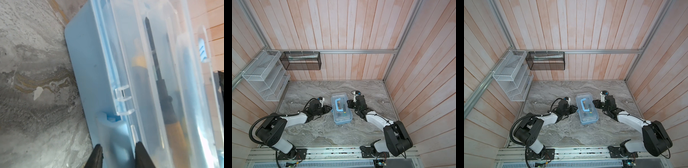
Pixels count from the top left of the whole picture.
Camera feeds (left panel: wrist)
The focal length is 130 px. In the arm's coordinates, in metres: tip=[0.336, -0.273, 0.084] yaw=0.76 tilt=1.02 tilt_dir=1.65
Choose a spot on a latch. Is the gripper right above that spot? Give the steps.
Latch: at (124, 99)
Going straight down, the gripper lands at: (117, 151)
Offset right in the image: about 0.001 m
Offset up in the image: about 0.035 m
Image right, in the arm's axes = (cos(yaw), sin(yaw)) = (cos(0.76), sin(0.76)) = (0.725, 0.689)
Image up, in the arm's axes = (-sin(yaw), cos(yaw)) = (-0.689, 0.725)
Move = offset right * image right + offset up * image up = 0.001 * (0.725, 0.689) + 0.035 * (-0.689, 0.725) = (-0.023, 0.026) m
Goal = tip + move = (0.336, -0.273) + (-0.023, 0.026) = (0.313, -0.247) m
Length of the move = sqrt((-0.023)^2 + 0.026^2) = 0.035 m
Lined up (within 0.02 m)? 0.035 >= 0.02, so no
